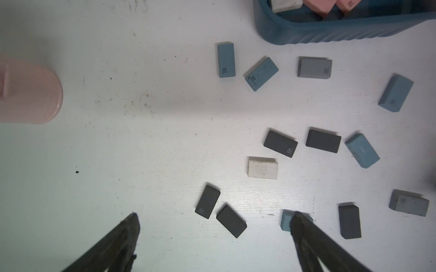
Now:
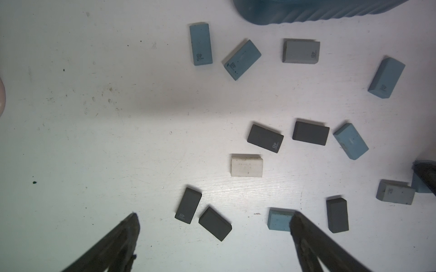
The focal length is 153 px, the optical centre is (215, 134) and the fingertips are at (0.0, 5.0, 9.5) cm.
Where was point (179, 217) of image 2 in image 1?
[199, 211]
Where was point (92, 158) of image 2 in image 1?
[127, 153]
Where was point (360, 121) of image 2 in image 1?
[371, 132]
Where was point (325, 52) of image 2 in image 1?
[337, 69]
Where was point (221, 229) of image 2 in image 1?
[236, 227]
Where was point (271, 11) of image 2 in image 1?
[288, 34]
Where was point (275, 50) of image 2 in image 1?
[291, 66]
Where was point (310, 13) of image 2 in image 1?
[324, 36]
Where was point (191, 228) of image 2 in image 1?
[208, 223]
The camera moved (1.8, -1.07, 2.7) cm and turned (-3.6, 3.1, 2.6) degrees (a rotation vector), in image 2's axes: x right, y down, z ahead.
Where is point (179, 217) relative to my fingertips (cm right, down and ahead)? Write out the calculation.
Match in image 1: (199, 211)
Lens distortion: small
Corrected for the turn = (199, 211) rotated by (3.6, -3.1, -2.6) degrees = (194, 201)
Disparity in y = 201 - 217 = -16 px
Pixels from centre = 201 - 134 = 67 px
Depth = (focal length * move down - pixels from centre * move ahead) / disparity = (153 * (-1.07) - 67 * 2.7) / (-16) = (-163.71 - 180.9) / (-16) = -344.61 / (-16) = 21.5 cm
Right of the camera: about -5.1 cm
Down from the camera: about 10.9 cm
Offset = (right, down, depth) - fingertips = (-5.1, 10.9, 21.5) - (0.0, 5.0, 9.5) = (-5.1, 5.9, 12.0) cm
Would closing now pinch that exact spot? no
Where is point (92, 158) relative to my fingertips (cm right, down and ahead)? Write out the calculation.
Match in image 1: (127, 153)
Lens distortion: small
Corrected for the turn = (127, 153) rotated by (3.6, -3.1, -2.6) degrees = (117, 148)
Disparity in x = 117 - 92 = 25 px
Pixels from centre = 117 - 215 = -98 px
Depth = (focal length * move right - pixels from centre * move ahead) / disparity = (153 * 1.8 - (-98) * 2.7) / 25 = (275.4 - (-264.6)) / 25 = 540 / 25 = 21.6 cm
Right of the camera: about -17.4 cm
Down from the camera: about 3.2 cm
Offset = (right, down, depth) - fingertips = (-17.4, 3.2, 21.6) - (0.0, 5.0, 9.5) = (-17.4, -1.8, 12.1) cm
Would closing now pinch that exact spot? no
